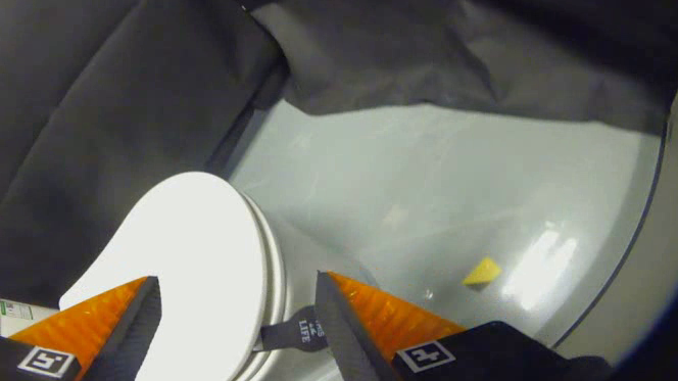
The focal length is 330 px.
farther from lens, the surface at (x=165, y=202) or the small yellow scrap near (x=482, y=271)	small yellow scrap near (x=482, y=271)
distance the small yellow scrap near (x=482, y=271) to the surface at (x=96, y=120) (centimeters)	86.7
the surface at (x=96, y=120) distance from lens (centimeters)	56.3
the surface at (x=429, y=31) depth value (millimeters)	643
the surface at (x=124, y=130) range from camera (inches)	24.6
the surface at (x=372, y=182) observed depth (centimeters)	80.0
